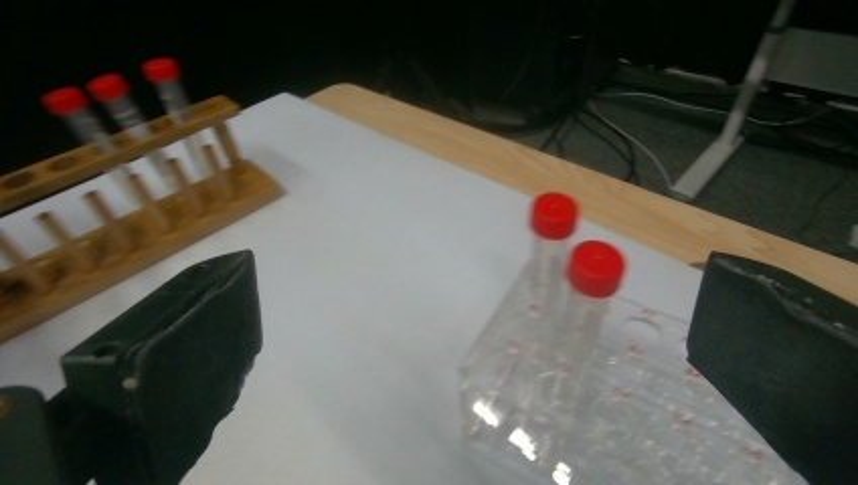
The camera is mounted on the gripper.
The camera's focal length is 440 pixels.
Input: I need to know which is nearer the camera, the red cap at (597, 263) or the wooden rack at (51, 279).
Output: red cap
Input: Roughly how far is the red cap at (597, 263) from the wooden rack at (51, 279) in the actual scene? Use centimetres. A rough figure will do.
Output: 40
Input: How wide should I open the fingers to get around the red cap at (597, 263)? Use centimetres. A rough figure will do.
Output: 2
